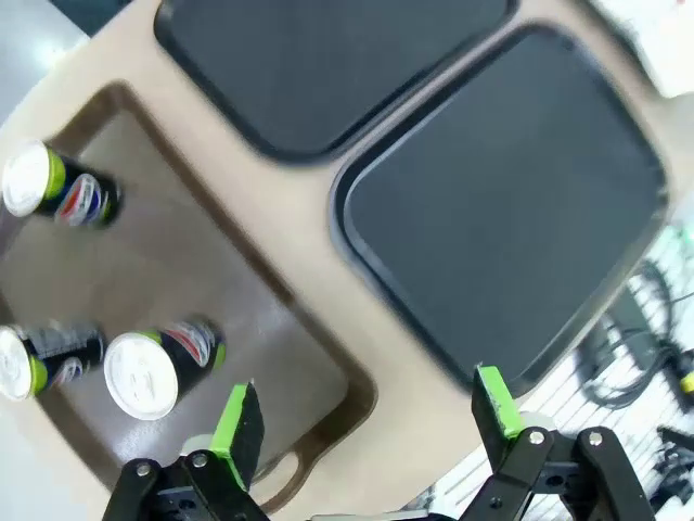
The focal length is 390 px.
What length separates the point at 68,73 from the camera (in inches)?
12.59

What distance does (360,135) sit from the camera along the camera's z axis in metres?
0.330

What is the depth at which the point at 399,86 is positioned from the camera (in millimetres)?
331

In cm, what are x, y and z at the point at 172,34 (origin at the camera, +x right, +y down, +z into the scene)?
(-17.5, -23.4, 32.1)

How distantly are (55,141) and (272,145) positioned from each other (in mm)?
228

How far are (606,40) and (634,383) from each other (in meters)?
0.514

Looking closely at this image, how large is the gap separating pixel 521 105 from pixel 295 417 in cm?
35.9

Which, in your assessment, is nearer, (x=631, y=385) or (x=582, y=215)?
(x=582, y=215)

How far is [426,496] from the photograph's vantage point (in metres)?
0.477

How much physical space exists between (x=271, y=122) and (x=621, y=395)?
0.633m

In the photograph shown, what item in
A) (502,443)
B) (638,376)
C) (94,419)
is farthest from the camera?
(638,376)

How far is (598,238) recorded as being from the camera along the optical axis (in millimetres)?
341

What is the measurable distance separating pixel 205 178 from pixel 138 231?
7.9cm

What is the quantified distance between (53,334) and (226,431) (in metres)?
0.240

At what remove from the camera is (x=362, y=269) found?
332 millimetres

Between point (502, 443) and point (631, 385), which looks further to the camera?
point (631, 385)

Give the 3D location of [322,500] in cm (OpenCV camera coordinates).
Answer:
(-2.3, 22.7, 33.3)

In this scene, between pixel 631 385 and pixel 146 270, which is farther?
pixel 631 385

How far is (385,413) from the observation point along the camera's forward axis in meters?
0.336

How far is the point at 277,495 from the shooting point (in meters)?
0.300

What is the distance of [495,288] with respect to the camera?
33.7cm

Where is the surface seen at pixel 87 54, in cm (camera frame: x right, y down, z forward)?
(-28.6, -23.2, 32.0)

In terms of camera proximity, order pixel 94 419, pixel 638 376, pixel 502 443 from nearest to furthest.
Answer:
pixel 502 443 < pixel 94 419 < pixel 638 376
